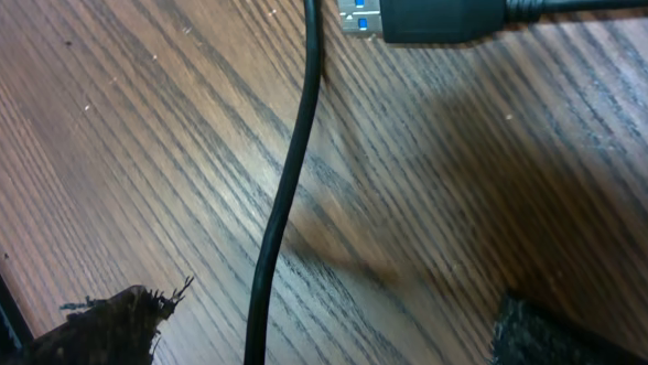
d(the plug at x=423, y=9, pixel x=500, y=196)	52 mm
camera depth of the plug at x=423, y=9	86 mm
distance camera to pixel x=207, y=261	140 mm
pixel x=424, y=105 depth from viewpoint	98 mm
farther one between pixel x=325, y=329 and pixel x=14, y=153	Pixel x=14, y=153
